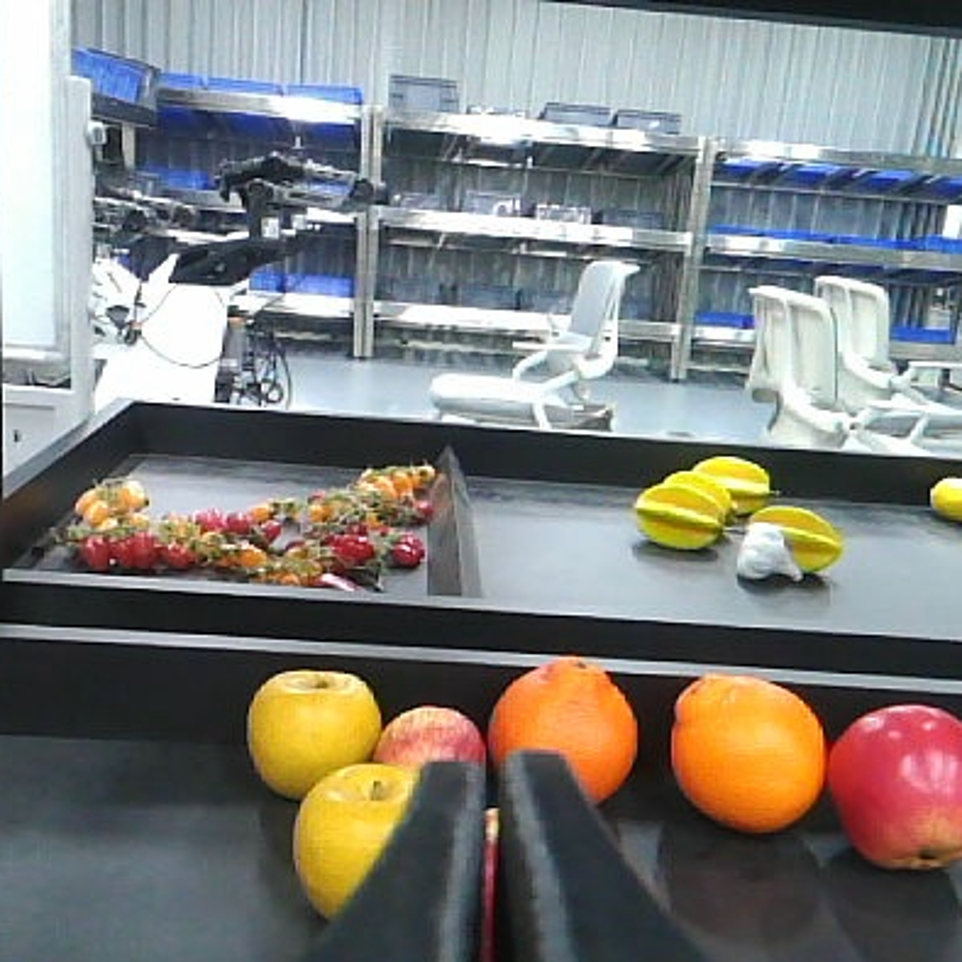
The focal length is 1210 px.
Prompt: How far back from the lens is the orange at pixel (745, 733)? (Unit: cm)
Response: I'd say 70.4 cm.

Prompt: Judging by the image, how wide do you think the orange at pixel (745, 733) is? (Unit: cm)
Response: 8.8 cm, roughly.

